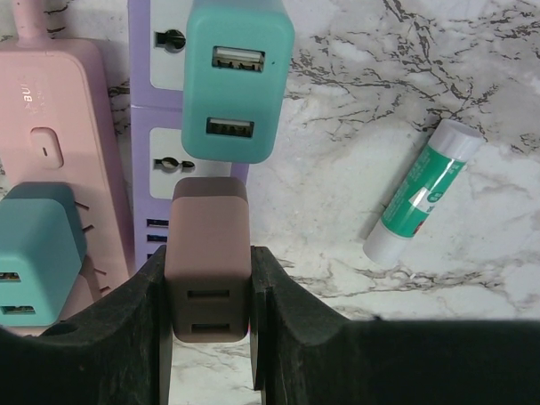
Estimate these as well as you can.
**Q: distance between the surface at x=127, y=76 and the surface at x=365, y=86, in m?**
0.106 metres

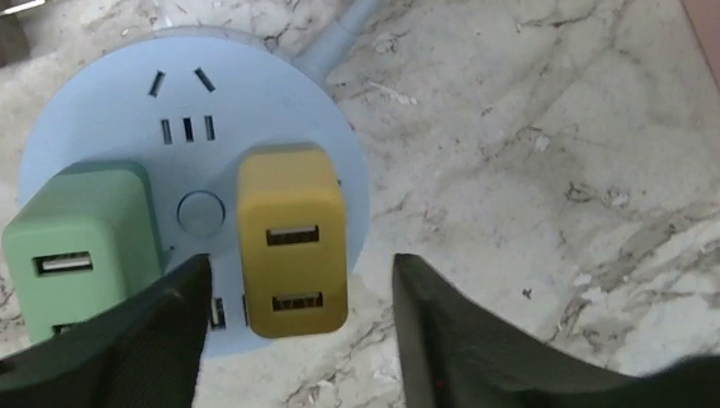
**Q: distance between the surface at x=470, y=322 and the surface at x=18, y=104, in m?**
0.162 metres

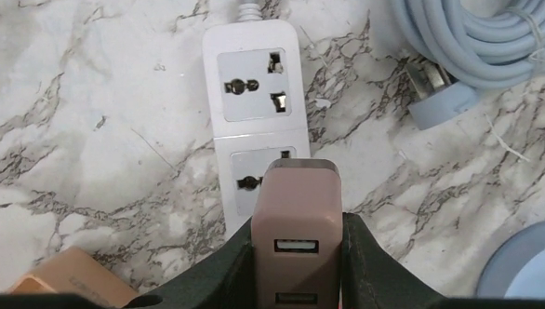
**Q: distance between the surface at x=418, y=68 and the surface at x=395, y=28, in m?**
0.027 metres

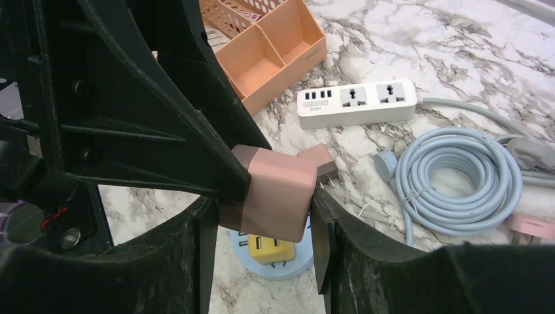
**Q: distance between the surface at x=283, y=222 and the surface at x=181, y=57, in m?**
0.102 metres

